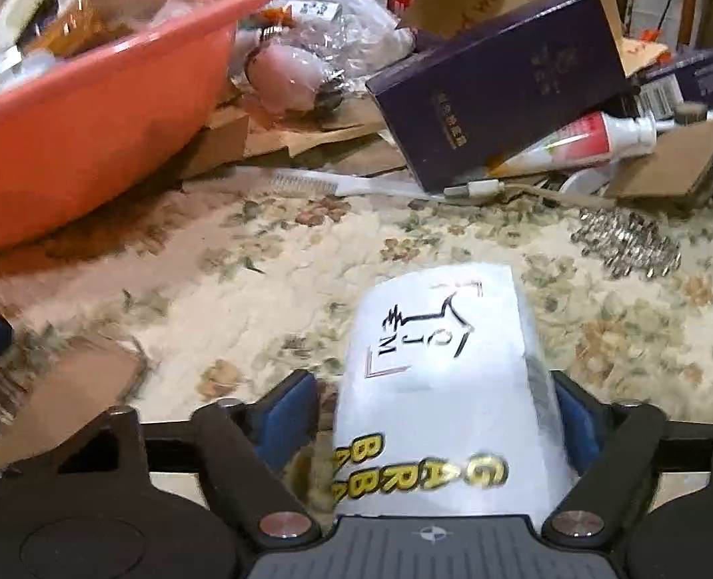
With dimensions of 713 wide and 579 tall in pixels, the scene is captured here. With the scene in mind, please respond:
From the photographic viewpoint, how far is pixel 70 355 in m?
0.18

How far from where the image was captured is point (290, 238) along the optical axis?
0.767 ft

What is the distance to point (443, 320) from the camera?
0.12 meters

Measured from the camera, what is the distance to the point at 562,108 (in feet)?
0.75

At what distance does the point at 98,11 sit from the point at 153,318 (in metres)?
0.16

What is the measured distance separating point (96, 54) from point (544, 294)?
207 mm

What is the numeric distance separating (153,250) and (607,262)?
217 millimetres

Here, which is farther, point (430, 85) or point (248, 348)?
point (430, 85)

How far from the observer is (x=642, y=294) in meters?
0.19

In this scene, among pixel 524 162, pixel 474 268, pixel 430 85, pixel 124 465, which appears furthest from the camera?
pixel 524 162

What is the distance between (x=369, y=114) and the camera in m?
0.33

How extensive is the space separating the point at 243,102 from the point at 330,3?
135mm

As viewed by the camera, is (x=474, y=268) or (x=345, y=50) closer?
(x=474, y=268)

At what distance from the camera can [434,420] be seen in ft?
0.32

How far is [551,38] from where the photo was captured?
209 millimetres

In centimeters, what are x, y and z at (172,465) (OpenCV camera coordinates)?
(-3.6, 3.4, 8.8)

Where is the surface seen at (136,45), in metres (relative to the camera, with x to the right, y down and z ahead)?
(-0.090, -0.092, 0.165)

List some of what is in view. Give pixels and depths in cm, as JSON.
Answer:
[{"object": "white cup", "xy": [451, 381], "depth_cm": 10.2}]
